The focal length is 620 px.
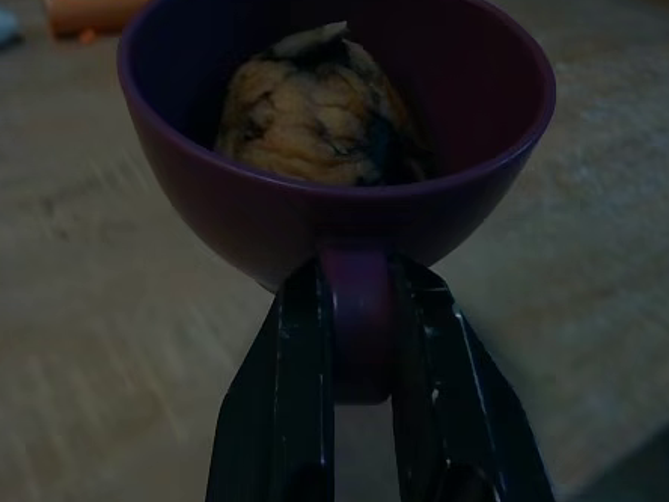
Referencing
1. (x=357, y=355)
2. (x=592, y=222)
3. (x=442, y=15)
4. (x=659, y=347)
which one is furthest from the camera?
(x=592, y=222)

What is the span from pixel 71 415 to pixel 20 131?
0.588ft

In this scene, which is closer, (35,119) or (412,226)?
(412,226)

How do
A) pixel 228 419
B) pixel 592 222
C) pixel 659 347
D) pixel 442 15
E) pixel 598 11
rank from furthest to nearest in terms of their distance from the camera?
pixel 598 11 → pixel 592 222 → pixel 659 347 → pixel 442 15 → pixel 228 419

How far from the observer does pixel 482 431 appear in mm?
70

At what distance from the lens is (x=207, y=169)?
99 mm

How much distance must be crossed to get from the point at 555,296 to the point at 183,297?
146 mm

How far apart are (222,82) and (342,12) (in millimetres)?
39

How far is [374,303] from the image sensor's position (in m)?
0.095

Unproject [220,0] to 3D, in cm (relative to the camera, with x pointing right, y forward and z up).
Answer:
(-2.9, 15.3, 6.4)

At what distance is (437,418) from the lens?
71mm

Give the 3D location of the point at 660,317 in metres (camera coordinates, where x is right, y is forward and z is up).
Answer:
(0.127, 0.244, -0.026)

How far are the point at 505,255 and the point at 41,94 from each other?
10.48 inches

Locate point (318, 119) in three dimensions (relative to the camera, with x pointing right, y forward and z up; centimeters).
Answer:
(-0.4, 14.1, 3.0)

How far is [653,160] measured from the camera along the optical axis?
13.27 inches

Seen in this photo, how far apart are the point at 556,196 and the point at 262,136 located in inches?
7.97

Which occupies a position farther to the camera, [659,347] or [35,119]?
[35,119]

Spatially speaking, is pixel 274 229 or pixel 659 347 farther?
pixel 659 347

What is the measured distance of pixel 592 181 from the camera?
0.315 metres

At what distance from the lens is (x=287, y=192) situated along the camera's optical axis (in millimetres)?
97

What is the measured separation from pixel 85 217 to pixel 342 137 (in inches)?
6.35

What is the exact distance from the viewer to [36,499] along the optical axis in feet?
0.557

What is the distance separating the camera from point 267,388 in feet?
0.246
